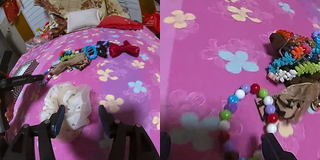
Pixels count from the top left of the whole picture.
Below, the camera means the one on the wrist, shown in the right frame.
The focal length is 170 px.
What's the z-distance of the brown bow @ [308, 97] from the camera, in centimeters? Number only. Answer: 15.8
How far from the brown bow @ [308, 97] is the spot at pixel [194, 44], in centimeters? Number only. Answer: 13.4
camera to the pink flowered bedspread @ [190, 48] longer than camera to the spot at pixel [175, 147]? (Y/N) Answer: Y
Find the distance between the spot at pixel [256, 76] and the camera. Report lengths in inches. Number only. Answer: 7.2
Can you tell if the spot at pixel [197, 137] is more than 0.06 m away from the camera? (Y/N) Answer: Y
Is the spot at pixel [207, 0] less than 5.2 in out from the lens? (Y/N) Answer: N
